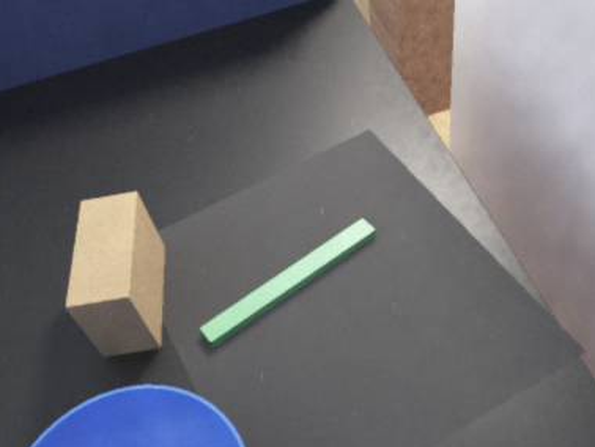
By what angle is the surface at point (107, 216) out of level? 0 deg
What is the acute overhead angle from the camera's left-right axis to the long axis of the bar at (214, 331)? 36 deg
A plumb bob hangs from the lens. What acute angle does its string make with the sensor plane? 48 deg
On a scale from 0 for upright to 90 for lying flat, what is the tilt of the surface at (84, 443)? 34 deg
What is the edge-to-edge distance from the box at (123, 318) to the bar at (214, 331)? 5.3 cm
